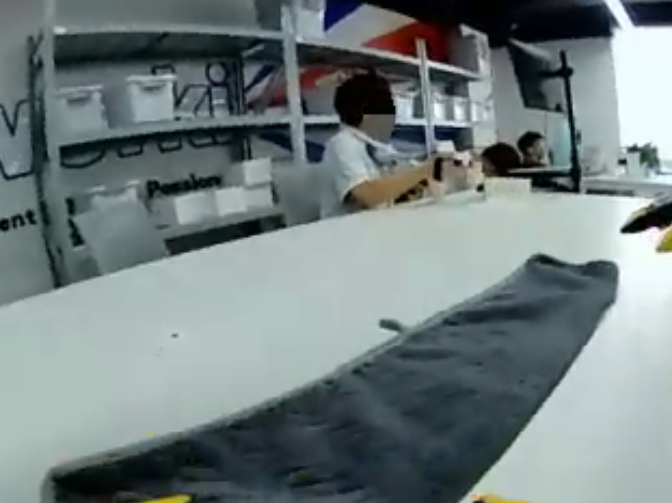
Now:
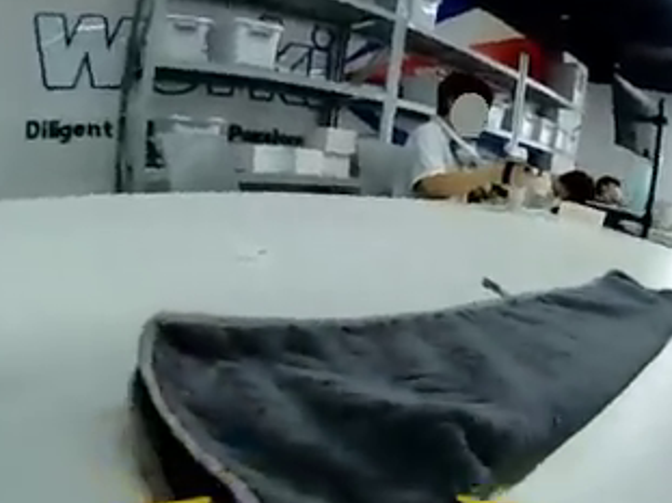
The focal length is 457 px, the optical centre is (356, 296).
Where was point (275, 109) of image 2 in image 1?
[187, 155]
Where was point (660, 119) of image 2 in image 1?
[565, 71]
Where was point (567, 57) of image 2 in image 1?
[463, 29]
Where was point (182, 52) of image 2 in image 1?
[82, 125]
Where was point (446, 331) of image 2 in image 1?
[337, 400]
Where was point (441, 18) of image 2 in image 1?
[329, 24]
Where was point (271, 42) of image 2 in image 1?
[165, 93]
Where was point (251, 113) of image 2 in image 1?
[165, 165]
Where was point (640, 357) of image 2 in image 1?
[558, 362]
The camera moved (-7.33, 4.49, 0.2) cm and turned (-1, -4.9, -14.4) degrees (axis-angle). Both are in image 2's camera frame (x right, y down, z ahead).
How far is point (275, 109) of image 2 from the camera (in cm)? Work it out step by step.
Same point in image 1: (187, 155)
Lens distortion: too large to triangulate
Depth by eye ≈ 278.7 cm
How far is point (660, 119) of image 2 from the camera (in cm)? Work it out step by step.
Same point in image 1: (565, 71)
Lens distortion: too large to triangulate
Depth by eye ≈ 178.6 cm
